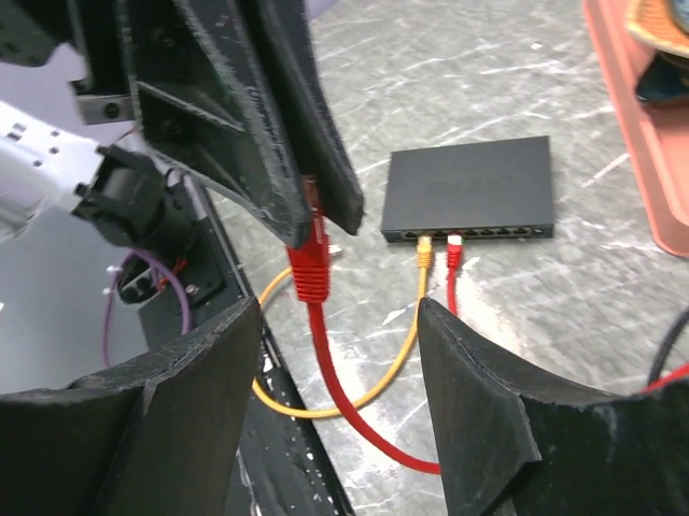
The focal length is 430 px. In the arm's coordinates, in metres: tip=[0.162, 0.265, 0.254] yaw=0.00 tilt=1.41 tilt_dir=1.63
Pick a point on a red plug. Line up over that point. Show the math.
Red plug: pixel (309, 262)
Going straight down, the gripper lands at: (451, 417)
Error right in the picture: about -0.002 m
Error up in the picture: about 0.009 m
Picture right, in the arm's axes = (cos(yaw), sin(yaw)) = (cos(0.00), sin(0.00)) = (1.000, 0.000)
Picture up, in the arm's axes = (-sin(yaw), cos(yaw)) = (0.000, 1.000)
Move = error right * picture right + error up * picture up = -0.002 * (1.000, 0.000) + 0.009 * (0.000, 1.000) = (-0.002, 0.009) m
Goal = tip + move = (0.162, 0.265) + (-0.002, 0.009) = (0.160, 0.274) m
Distance to move = sqrt((-0.002)^2 + 0.009^2) = 0.009 m
Lined up to begin with (within 0.02 m)? 0.009 < 0.02, so yes
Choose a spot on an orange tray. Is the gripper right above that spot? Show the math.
Orange tray: pixel (657, 133)
Going straight down, the gripper lands at: (451, 417)
Error right in the picture: about 0.213 m
Error up in the picture: about 0.225 m
Picture right, in the arm's axes = (cos(yaw), sin(yaw)) = (cos(0.00), sin(0.00)) = (1.000, 0.000)
Picture up, in the arm's axes = (-sin(yaw), cos(yaw)) = (0.000, 1.000)
Move = error right * picture right + error up * picture up = 0.213 * (1.000, 0.000) + 0.225 * (0.000, 1.000) = (0.213, 0.225) m
Goal = tip + move = (0.162, 0.265) + (0.213, 0.225) = (0.375, 0.490) m
Distance to move = sqrt(0.213^2 + 0.225^2) = 0.310 m
Lined up (within 0.02 m)? 0.310 >= 0.02, so no
